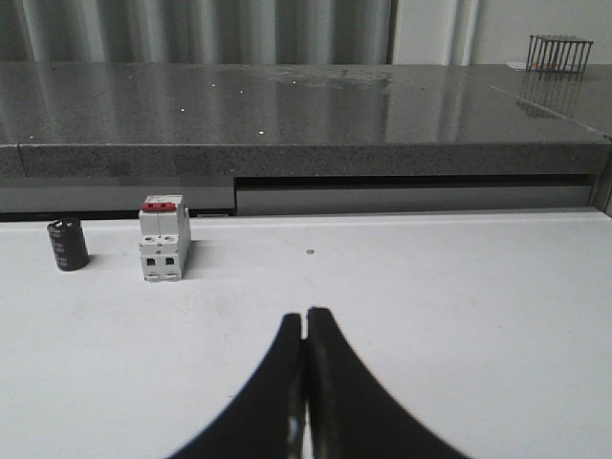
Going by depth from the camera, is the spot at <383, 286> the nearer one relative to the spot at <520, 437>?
no
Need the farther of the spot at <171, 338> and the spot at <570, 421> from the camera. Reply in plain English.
It would be the spot at <171, 338>.
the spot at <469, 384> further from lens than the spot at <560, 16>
no
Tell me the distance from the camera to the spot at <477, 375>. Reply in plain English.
The spot at <477, 375> sits about 0.359 m away.
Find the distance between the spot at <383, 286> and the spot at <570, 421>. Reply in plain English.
I'd say 0.185 m.
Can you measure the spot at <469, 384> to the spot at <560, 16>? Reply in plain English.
1.018 m or so.
